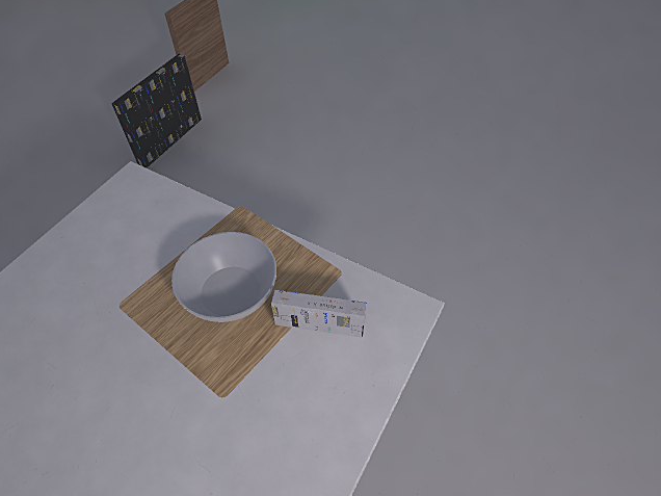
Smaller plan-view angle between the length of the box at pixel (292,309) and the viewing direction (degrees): 80
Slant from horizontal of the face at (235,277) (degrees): 0
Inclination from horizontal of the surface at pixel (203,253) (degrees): 63
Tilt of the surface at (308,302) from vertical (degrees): 89
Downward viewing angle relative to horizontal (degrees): 53
